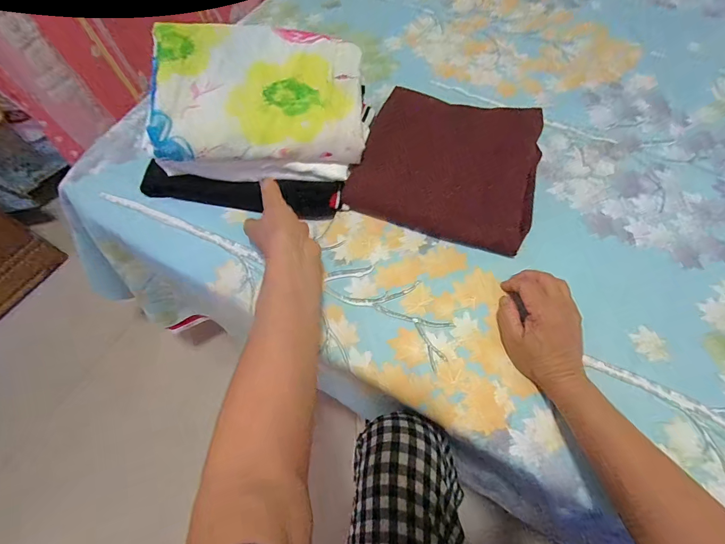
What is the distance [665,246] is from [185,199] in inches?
25.19

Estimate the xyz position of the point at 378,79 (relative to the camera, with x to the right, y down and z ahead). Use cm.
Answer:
(2.6, -32.5, 59.3)

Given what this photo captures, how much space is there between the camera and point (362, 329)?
415 millimetres

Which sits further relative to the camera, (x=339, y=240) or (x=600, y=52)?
(x=600, y=52)

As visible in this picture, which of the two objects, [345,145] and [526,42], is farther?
[526,42]

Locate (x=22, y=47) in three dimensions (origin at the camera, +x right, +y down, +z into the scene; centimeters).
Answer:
(-76.3, -50.3, 78.9)

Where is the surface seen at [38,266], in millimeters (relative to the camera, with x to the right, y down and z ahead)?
(-928, -14, 1007)

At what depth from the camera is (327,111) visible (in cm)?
42.8

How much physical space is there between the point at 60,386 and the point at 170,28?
1.185 m

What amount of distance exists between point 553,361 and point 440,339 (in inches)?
4.55

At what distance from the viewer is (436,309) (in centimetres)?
41.6

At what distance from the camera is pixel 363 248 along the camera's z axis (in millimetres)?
456

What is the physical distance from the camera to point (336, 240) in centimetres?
46.2

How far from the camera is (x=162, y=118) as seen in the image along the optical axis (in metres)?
0.401

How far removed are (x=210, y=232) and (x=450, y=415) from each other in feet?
1.215

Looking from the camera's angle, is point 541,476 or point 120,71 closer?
point 541,476

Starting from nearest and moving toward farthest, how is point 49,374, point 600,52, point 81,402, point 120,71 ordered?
1. point 600,52
2. point 120,71
3. point 49,374
4. point 81,402

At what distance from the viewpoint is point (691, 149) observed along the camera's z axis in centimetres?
53.1

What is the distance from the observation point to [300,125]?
41.8cm

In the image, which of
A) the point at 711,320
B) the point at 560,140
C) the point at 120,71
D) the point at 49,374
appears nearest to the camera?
the point at 711,320

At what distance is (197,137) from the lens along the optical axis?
1.342 feet

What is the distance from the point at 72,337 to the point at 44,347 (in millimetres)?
79

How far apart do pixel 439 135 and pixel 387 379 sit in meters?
0.336
